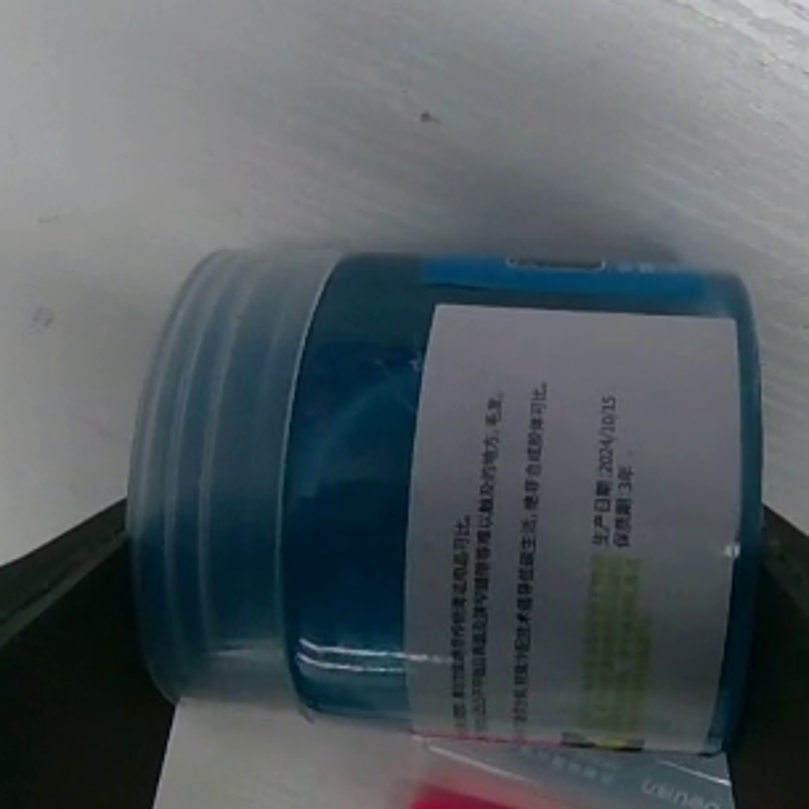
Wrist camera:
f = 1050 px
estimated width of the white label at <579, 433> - 3.4 cm
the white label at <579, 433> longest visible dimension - 4.9 cm
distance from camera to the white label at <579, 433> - 10.9 cm
